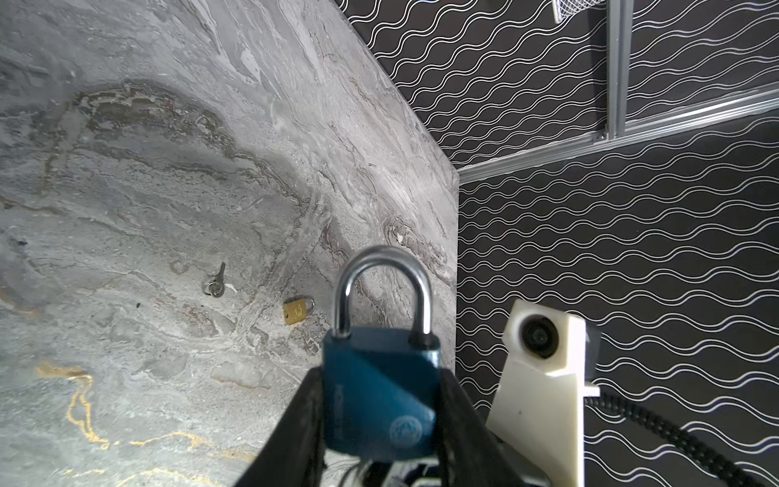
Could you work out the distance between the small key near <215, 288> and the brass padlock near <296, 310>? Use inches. 3.7
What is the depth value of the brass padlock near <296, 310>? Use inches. 12.9
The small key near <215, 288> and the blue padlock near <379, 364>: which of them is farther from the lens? small key
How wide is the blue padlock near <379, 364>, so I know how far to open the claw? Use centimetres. 3.6
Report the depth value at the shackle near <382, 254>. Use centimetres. 8.2
